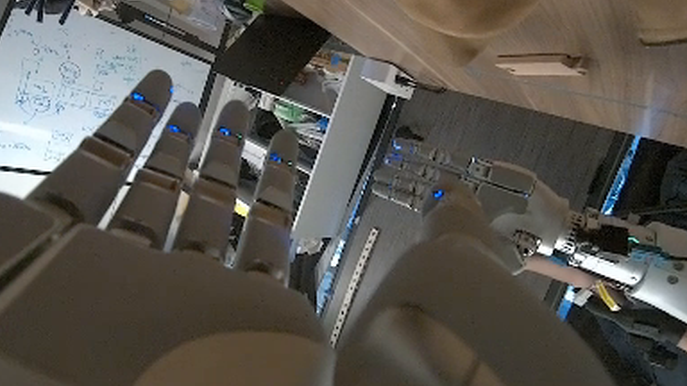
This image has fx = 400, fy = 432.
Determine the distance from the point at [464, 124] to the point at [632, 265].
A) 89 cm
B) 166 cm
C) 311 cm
B) 166 cm
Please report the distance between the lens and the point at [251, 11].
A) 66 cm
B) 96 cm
B) 96 cm
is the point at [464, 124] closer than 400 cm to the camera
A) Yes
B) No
A) Yes
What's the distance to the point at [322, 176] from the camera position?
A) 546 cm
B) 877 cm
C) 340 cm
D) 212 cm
D) 212 cm
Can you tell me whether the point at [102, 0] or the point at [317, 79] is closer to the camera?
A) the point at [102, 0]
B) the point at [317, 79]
A) the point at [102, 0]
